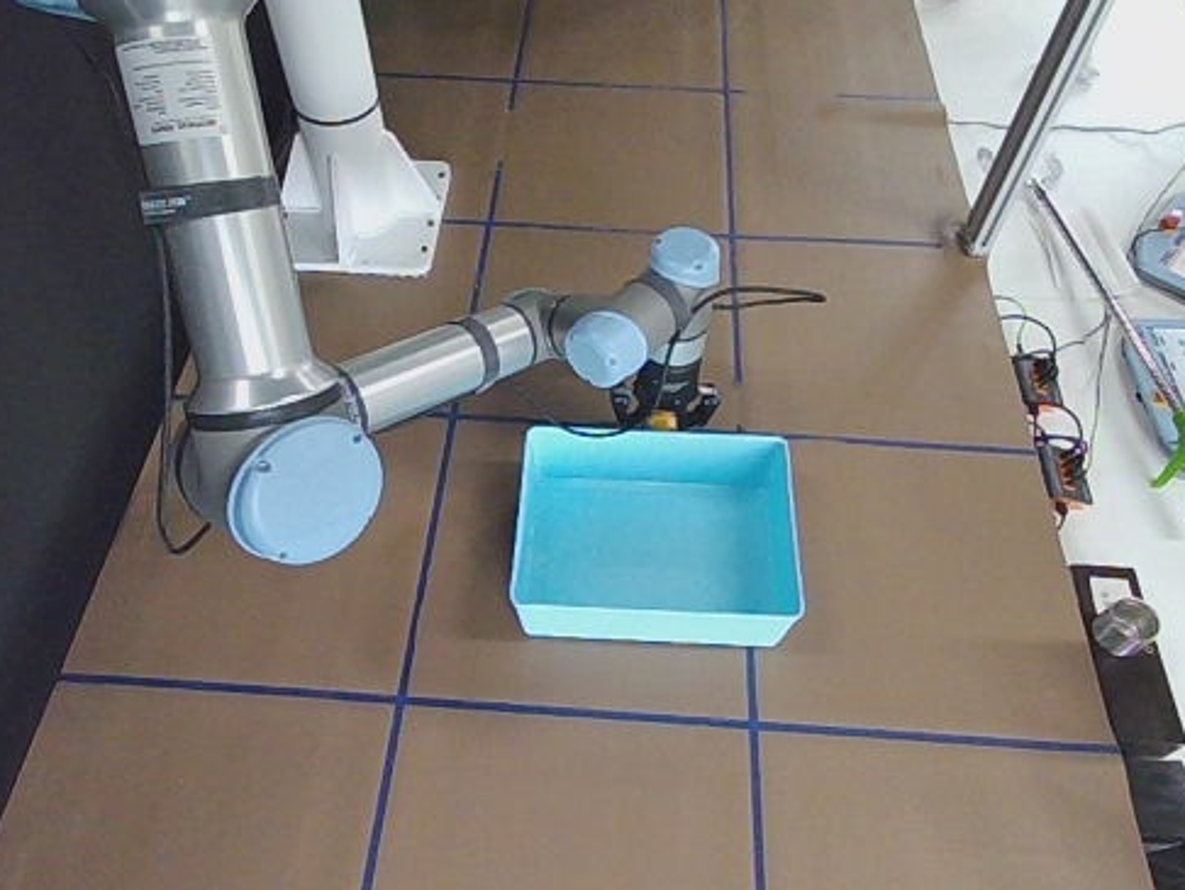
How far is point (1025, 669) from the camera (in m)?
1.044
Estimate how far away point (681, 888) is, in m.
0.911
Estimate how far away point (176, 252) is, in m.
0.627
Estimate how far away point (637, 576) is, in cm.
110.6
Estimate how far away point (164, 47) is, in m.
0.577
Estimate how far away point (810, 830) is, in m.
0.944
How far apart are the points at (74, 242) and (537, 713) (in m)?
0.830
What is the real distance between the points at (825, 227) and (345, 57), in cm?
78.7
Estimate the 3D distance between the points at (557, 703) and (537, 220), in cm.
81.5
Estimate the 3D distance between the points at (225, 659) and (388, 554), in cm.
22.3
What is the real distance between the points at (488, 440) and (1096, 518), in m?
0.869
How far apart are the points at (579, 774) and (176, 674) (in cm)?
47.7
